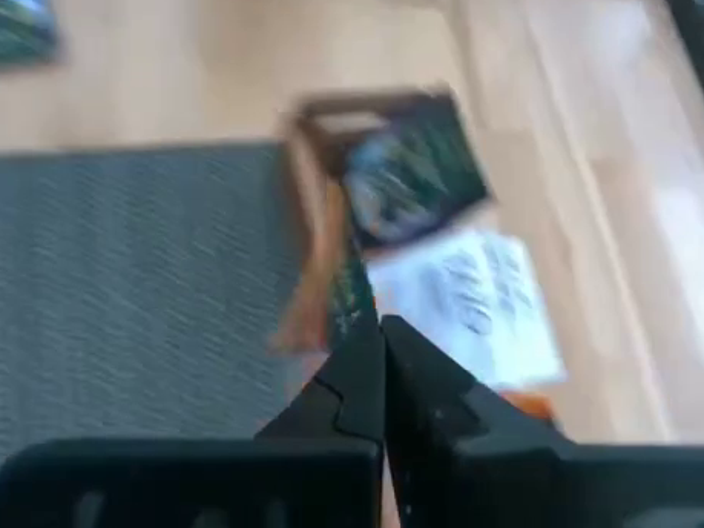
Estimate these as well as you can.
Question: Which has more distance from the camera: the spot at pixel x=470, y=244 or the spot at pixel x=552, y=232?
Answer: The spot at pixel x=552, y=232

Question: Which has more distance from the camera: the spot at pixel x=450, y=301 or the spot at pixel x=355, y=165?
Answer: The spot at pixel x=355, y=165

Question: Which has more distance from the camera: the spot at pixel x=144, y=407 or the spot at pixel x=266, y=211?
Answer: The spot at pixel x=266, y=211

